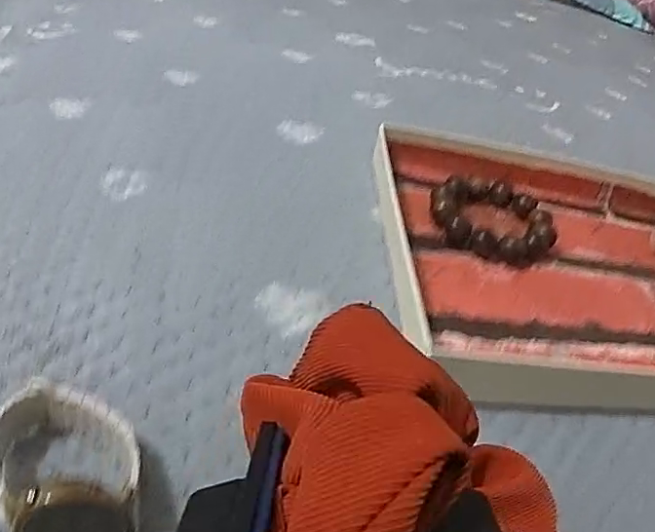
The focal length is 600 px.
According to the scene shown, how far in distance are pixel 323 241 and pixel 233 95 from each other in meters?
0.233

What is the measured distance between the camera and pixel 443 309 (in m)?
0.337

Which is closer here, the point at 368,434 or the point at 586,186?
the point at 368,434

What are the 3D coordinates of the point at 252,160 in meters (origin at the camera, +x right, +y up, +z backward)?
(-0.055, 0.079, -0.443)

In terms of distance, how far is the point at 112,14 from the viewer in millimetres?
710

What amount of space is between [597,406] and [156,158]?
335 mm

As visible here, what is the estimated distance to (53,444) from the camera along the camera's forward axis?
0.745ft

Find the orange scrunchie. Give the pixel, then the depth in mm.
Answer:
(371, 462), 84 mm

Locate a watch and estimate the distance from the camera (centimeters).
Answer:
(65,485), 17.8 centimeters

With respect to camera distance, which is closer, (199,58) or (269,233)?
(269,233)

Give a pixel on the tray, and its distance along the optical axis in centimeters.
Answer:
[619,382], 27.6 centimeters

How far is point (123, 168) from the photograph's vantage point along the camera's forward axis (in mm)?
406

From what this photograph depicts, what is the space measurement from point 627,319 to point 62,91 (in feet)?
1.632

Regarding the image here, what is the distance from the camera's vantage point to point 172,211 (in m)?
0.373

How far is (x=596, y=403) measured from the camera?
288 millimetres

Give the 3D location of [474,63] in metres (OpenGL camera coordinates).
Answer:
(0.195, 0.272, -0.760)

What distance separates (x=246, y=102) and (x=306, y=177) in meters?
0.140

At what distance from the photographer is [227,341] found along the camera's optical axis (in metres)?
0.294

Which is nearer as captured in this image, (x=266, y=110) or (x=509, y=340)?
(x=509, y=340)

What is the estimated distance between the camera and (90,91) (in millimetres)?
506
